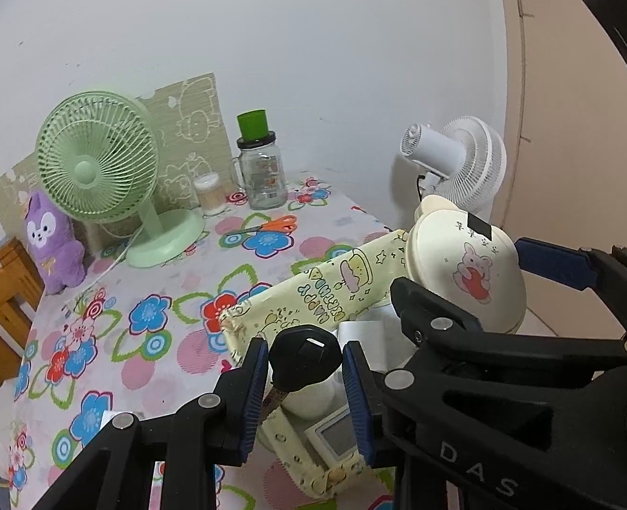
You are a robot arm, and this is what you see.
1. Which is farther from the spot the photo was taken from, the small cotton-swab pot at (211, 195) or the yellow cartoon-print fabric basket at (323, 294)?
small cotton-swab pot
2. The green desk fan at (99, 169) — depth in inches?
11.9
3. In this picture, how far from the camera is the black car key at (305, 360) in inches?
4.6
